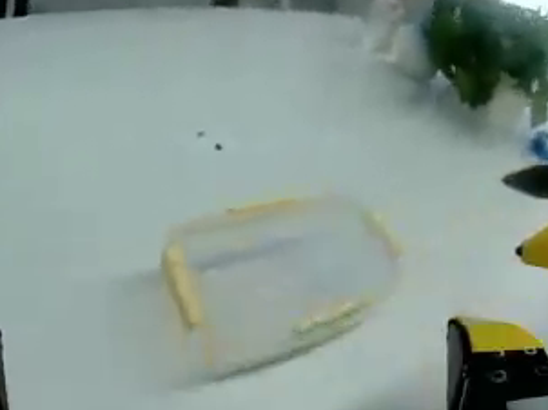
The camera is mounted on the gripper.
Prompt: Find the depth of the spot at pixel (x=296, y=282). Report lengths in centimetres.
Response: 35.2 centimetres

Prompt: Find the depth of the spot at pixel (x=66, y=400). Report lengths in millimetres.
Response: 221 millimetres

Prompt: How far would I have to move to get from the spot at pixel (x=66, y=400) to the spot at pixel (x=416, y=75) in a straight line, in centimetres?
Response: 88.6 centimetres

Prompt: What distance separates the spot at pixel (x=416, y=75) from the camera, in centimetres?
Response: 82.3 centimetres

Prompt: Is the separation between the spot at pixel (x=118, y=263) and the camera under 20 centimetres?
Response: No

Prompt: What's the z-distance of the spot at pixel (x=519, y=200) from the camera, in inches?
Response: 21.4 inches

